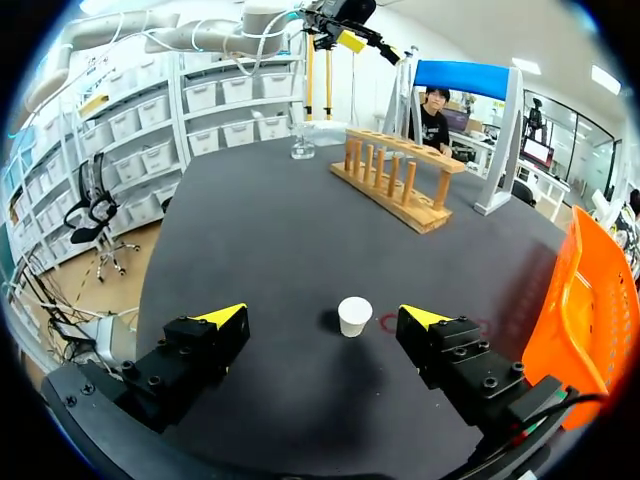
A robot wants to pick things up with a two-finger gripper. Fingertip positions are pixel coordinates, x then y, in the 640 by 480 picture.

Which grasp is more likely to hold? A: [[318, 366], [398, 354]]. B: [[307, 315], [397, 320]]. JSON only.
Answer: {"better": "B", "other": "misses"}

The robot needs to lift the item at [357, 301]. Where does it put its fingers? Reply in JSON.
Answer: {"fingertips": [[322, 319], [382, 329]]}

